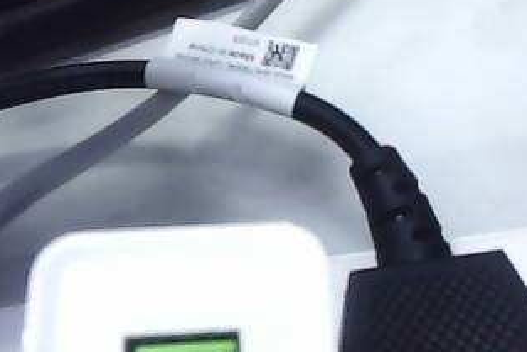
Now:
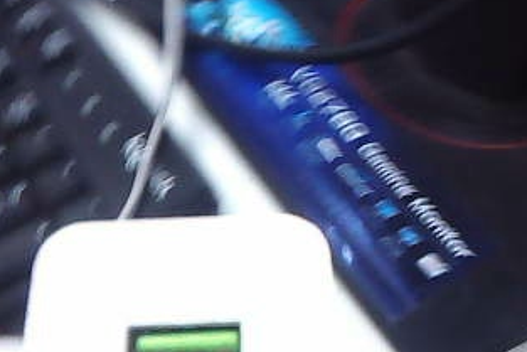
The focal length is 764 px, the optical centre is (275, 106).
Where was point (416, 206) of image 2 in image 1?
out of view
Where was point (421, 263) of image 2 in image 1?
out of view
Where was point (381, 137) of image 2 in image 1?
out of view
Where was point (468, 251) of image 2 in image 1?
out of view
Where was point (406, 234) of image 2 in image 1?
out of view
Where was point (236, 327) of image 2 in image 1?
moved
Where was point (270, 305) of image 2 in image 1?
moved
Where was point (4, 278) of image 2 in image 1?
out of view
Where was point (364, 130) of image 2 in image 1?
out of view
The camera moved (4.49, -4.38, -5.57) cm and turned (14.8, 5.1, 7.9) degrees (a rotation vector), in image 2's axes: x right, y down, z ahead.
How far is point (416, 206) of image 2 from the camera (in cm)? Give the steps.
In image 1: out of view, so can't triangulate
Depth: about 31.4 cm
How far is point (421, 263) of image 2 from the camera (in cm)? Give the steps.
In image 1: out of view, so can't triangulate
Depth: about 29.8 cm
